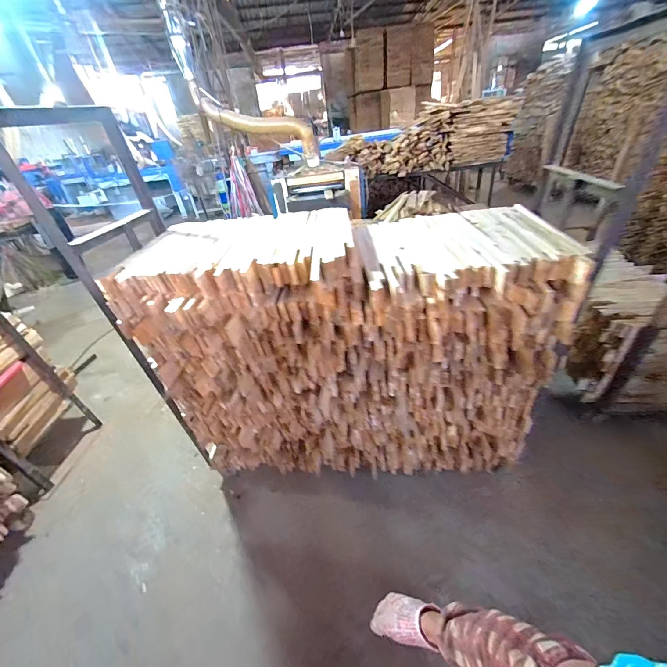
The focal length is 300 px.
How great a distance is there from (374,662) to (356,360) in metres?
1.08

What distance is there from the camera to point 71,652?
112.8 centimetres

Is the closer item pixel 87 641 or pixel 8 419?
pixel 87 641

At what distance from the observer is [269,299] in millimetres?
1011

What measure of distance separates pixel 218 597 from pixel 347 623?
0.53m

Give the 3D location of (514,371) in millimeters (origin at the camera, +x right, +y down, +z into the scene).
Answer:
(632, 133, 1067)

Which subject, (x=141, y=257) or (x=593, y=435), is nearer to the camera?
(x=141, y=257)

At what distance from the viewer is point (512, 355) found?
1040mm

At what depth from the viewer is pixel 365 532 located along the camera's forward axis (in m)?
1.40

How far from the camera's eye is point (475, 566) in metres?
1.22

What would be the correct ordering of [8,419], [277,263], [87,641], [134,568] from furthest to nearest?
[8,419] → [134,568] → [87,641] → [277,263]

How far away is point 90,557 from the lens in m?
1.40

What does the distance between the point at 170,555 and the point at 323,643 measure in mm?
738

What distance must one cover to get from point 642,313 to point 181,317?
1764 millimetres

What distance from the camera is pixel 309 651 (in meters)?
1.10

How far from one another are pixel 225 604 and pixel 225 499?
400 mm

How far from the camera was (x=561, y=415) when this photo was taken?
1649 millimetres

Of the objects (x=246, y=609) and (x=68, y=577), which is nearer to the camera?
(x=246, y=609)

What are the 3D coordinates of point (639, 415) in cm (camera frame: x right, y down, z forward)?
(144.4, 38.8, 143.7)

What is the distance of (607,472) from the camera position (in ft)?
5.18

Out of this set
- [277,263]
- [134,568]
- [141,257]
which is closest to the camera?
[277,263]

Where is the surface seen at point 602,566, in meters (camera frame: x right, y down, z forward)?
(1.017, 0.882, 1.152)

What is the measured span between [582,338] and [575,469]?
810 millimetres
